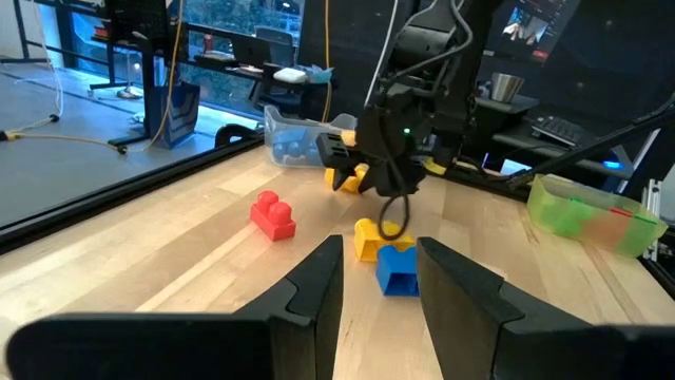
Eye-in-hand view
estimated width of the red block seen at (270, 211) (inches)	1.8
length (the red block seen at (270, 211)) (inches)	2.6
the red block seen at (270, 211) distance from the blue brick seen at (397, 265) (inches)	6.5
